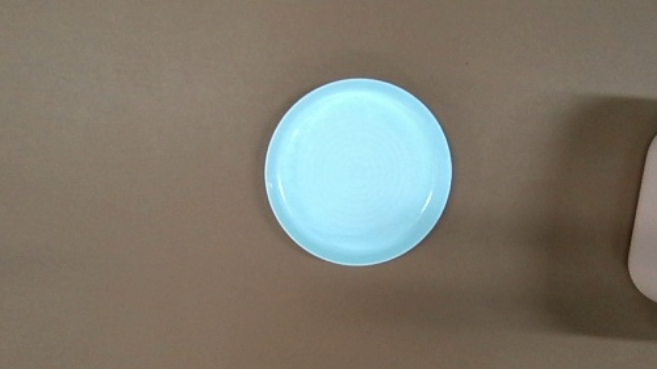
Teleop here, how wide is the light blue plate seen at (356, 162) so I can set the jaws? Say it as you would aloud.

Nineteen centimetres.

